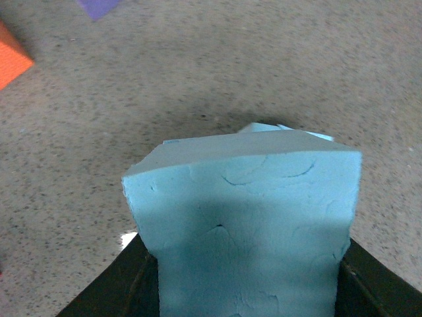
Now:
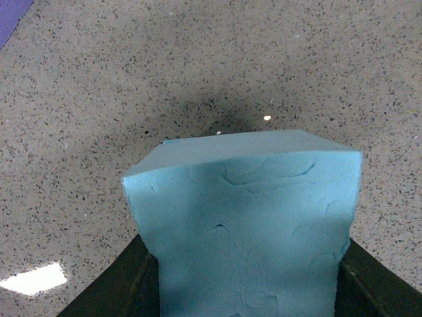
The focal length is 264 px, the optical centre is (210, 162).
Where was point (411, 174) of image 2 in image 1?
[402, 194]
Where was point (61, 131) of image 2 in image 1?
[130, 99]
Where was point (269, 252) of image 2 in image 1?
moved
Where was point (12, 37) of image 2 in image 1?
[109, 14]
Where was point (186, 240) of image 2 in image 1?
moved
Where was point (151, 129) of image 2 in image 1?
[207, 115]
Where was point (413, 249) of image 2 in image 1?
[395, 256]
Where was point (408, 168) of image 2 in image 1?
[400, 190]
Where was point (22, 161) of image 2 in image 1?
[90, 116]
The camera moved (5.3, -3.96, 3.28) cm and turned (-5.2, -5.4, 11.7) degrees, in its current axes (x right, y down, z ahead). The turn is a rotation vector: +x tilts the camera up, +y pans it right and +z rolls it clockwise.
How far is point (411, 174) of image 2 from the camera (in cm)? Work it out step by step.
In image 1: (402, 194)
Lens distortion: small
With the camera's turn undone = (402, 194) rotated by (5.2, 5.4, -11.7) degrees = (443, 126)
Parallax in y = 126 - 174 = -48 px
Pixels from centre = 126 - 162 = -36 px
Depth = (focal length · move down - pixels from centre · move ahead) / parallax = (264 · (-3.96) - (-36) · 3.28) / (-48) = (-1045.44 - (-118.08)) / (-48) = -927.36 / (-48) = 19.3 cm
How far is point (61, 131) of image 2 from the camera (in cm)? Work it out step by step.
In image 1: (130, 99)
Lens distortion: small
With the camera's turn undone = (130, 99) rotated by (5.2, 5.4, -11.7) degrees = (141, 90)
Parallax in x = 141 - 61 = 80 px
Pixels from centre = 141 - 210 = -69 px
Depth = (focal length · move right - pixels from centre · move ahead) / parallax = (264 · 5.3 - (-69) · 3.28) / 80 = (1399.2 - (-226.32)) / 80 = 1625.52 / 80 = 20.3 cm
